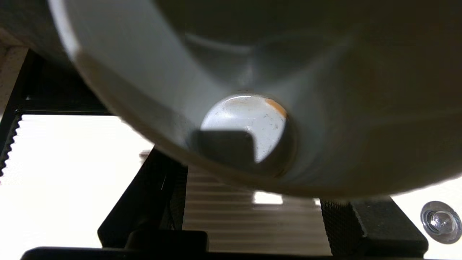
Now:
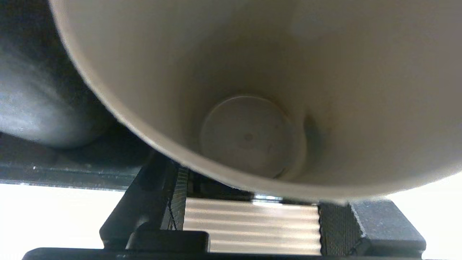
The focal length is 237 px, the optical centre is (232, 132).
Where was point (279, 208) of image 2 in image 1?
hidden
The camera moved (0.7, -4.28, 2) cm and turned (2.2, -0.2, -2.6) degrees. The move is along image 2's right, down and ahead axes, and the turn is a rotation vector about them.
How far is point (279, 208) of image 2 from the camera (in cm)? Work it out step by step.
Match in image 1: hidden, so can't triangulate
Depth ~ 15.2 cm
